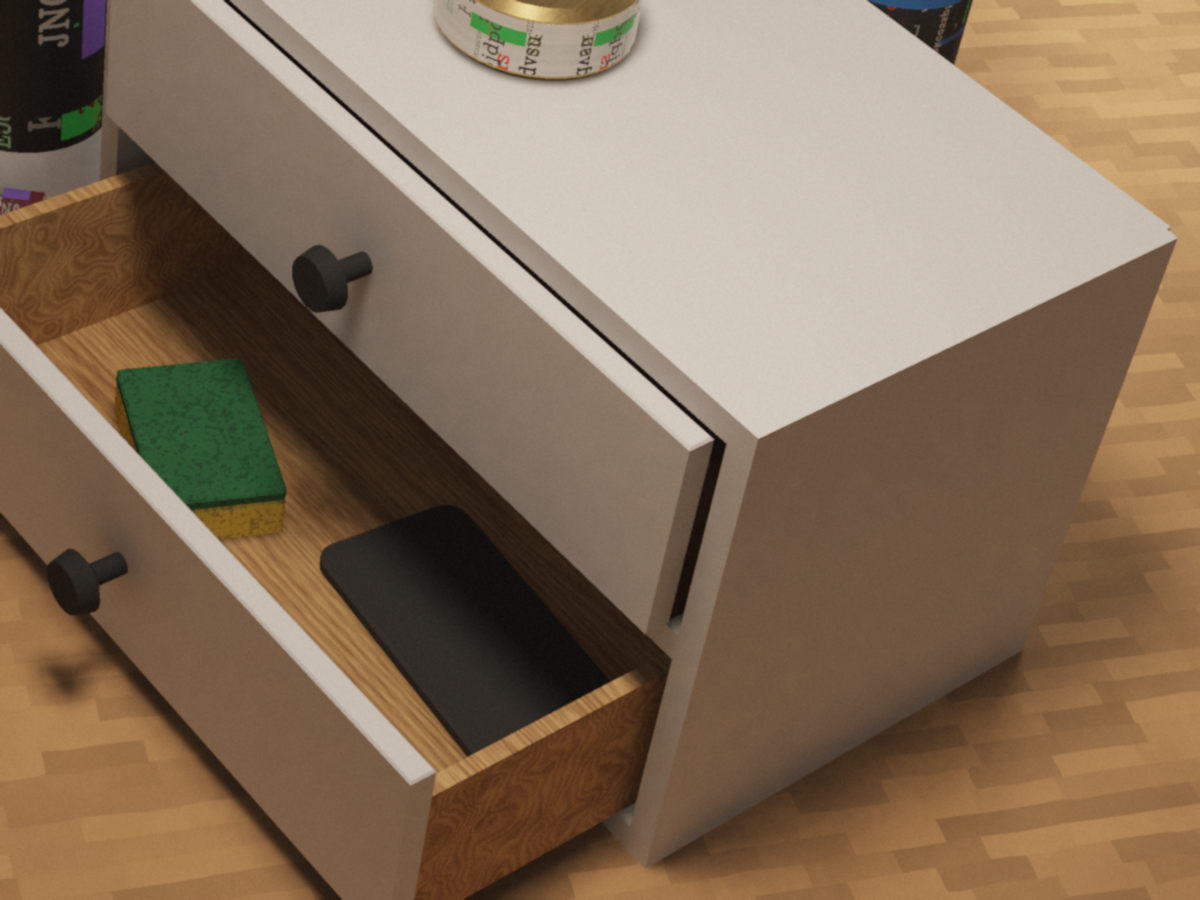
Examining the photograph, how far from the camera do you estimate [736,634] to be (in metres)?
1.070

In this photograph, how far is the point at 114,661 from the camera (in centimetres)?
118.6

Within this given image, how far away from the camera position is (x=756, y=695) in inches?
43.95

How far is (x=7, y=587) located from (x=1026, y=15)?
2.525ft

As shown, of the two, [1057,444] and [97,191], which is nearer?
[1057,444]

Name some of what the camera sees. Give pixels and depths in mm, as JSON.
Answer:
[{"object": "phone", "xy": [460, 624], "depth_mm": 1200}]

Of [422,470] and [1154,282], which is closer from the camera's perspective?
[1154,282]

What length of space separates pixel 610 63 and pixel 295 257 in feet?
0.514

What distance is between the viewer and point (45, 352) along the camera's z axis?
1298mm

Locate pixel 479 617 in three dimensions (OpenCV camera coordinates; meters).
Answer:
(-0.052, 0.073, 1.204)

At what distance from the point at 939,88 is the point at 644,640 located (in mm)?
271

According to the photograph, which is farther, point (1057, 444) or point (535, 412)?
point (1057, 444)

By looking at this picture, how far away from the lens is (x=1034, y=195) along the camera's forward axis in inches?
44.17

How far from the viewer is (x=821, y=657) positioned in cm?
113.5

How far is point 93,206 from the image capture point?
126.8 centimetres

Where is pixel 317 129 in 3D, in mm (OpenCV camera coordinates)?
(-114, -129, 1117)

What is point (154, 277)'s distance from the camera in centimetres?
132.6

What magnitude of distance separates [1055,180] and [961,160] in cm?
3.9
